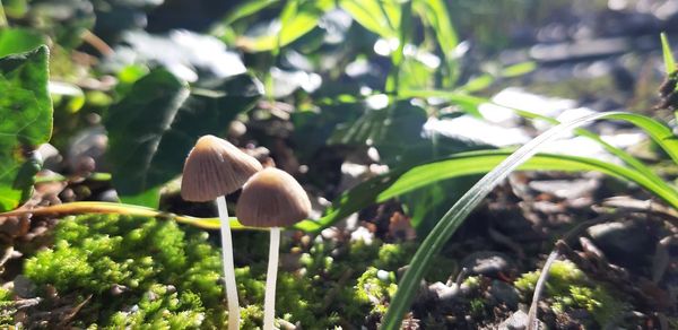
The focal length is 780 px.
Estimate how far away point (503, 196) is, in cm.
20.1
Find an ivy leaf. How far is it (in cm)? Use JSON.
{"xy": [167, 128], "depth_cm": 18.4}
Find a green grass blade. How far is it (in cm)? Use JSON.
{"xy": [531, 115], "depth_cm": 18.5}
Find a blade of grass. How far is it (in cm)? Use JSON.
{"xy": [390, 184], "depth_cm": 17.6}
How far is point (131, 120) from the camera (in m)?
0.182
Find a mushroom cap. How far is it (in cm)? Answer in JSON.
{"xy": [215, 170], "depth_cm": 14.0}
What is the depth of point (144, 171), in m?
0.176
